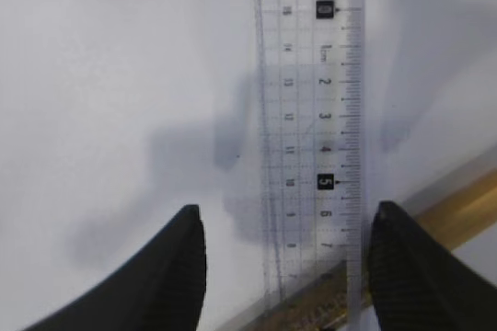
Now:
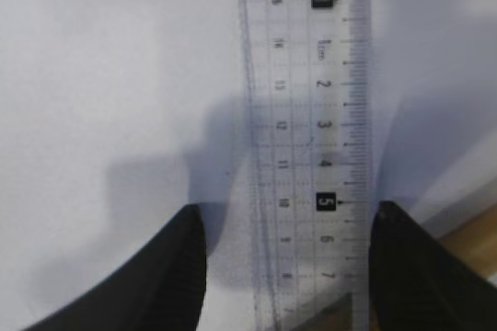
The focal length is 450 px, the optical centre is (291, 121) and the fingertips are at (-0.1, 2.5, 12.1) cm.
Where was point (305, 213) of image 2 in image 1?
[307, 191]
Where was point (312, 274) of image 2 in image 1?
[313, 244]
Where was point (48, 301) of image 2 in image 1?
[81, 269]
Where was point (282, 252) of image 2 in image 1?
[287, 225]
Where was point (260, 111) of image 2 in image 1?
[271, 105]
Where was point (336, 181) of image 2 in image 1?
[334, 164]
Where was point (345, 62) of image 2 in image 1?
[343, 64]
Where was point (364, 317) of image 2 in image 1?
[356, 281]
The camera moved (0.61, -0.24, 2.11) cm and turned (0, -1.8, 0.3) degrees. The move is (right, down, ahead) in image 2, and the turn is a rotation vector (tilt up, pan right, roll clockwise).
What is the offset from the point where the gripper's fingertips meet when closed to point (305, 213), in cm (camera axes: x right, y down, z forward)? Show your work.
In image 1: (307, 191)
Lens distortion: small
With the camera's turn undone = (307, 191) rotated by (0, 1.8, -0.3) degrees = (322, 191)
Disparity in y = 191 - 213 = -22 px
Pixels from centre = 191 - 121 = 70 px
Depth = (focal length × move down - pixels from centre × move ahead) / disparity = (450 × (-0.24) - 70 × 2.11) / (-22) = (-108 - 147.7) / (-22) = -255.7 / (-22) = 11.6 cm
Right of the camera = (x - centre x) × depth / focal length = (305 - 291) × 11.6 / 450 = 0.4 cm
Down from the camera = (y - centre y) × depth / focal length = (213 - 121) × 11.6 / 450 = 2.4 cm
From the fingertips = (right, down, depth) - fingertips = (0.4, 2.4, 11.6) - (-0.1, 2.5, 12.1) = (0.5, -0.1, -0.5) cm
Between the fingers? yes
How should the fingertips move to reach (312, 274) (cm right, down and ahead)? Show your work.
In image 1: (313, 244)
Lens distortion: small
With the camera's turn undone = (313, 244) rotated by (0, 1.8, -0.3) degrees = (328, 244)
Disparity in y = 244 - 274 = -30 px
Pixels from centre = 244 - 121 = 123 px
Depth = (focal length × move down - pixels from centre × move ahead) / disparity = (450 × (-0.24) - 123 × 2.11) / (-30) = (-108 - 259.53) / (-30) = -367.53 / (-30) = 12.3 cm
Right of the camera = (x - centre x) × depth / focal length = (312 - 291) × 12.3 / 450 = 0.6 cm
Down from the camera = (y - centre y) × depth / focal length = (274 - 121) × 12.3 / 450 = 4.2 cm
From the fingertips = (right, down, depth) - fingertips = (0.6, 4.2, 12.3) - (-0.1, 2.5, 12.1) = (0.7, 1.7, 0.2) cm
Between the fingers? maybe
